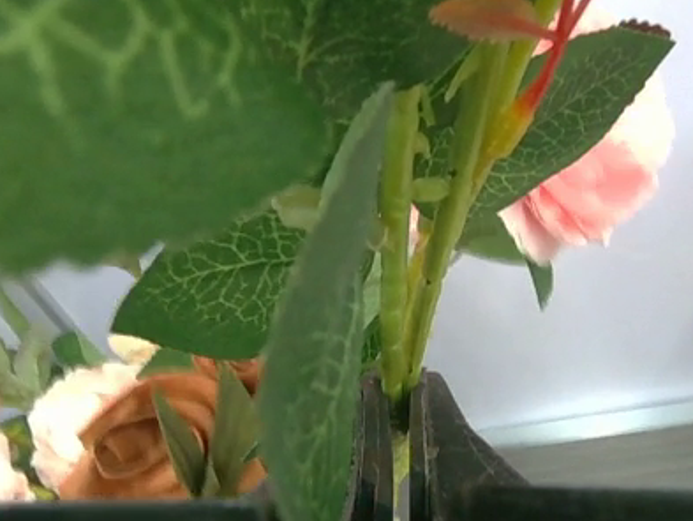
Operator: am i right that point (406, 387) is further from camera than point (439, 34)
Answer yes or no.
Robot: Yes
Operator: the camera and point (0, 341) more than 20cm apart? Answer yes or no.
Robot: Yes
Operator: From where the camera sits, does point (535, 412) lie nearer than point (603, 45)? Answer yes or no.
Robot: No
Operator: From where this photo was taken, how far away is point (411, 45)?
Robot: About 8cm
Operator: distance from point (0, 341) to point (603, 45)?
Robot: About 29cm
